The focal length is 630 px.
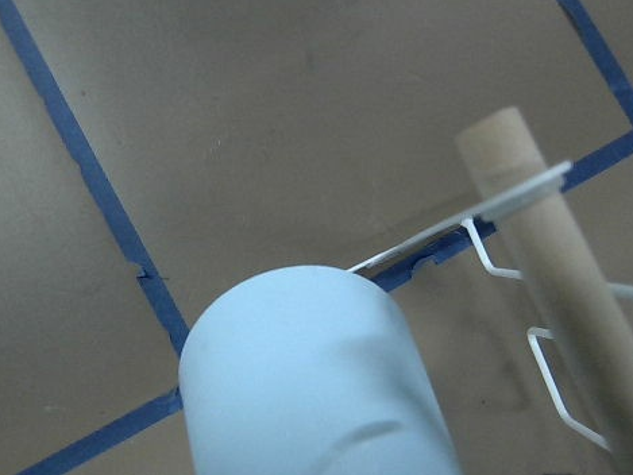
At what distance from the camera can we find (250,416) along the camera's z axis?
0.147 meters

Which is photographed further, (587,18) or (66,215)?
(587,18)

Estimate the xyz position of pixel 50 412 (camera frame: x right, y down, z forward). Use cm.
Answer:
(-11.9, 7.9, 27.6)

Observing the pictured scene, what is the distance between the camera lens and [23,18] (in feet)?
0.978

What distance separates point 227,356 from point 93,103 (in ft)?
0.586

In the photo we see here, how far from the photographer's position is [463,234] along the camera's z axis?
0.294 metres

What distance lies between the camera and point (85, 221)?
28.7 centimetres

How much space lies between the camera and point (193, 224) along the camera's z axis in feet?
0.950

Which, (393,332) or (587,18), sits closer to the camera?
(393,332)

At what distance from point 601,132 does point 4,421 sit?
306mm

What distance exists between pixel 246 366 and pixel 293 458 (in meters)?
0.033

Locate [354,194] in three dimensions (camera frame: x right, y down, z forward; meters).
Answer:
(0.018, -0.020, 0.295)

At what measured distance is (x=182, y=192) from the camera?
0.291 meters

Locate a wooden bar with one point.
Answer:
(581, 323)

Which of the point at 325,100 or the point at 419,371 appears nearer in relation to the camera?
the point at 419,371

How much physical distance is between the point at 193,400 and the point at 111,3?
21.1 centimetres

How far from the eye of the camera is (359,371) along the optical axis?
5.90 inches

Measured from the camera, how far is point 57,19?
299 mm
